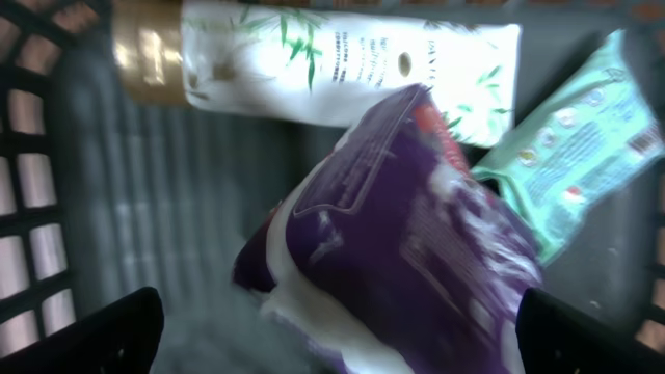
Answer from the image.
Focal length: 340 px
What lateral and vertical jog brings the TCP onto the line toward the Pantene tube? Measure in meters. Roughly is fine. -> In the wrist camera view, aligning the jaws with the Pantene tube takes a move of 0.02 m to the left and 0.06 m up.
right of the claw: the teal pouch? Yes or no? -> yes
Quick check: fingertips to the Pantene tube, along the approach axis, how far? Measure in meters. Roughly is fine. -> The approach depth from the fingertips to the Pantene tube is about 0.09 m.
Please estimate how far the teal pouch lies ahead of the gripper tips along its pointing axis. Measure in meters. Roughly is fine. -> The axial distance from the jaws to the teal pouch is 0.12 m.
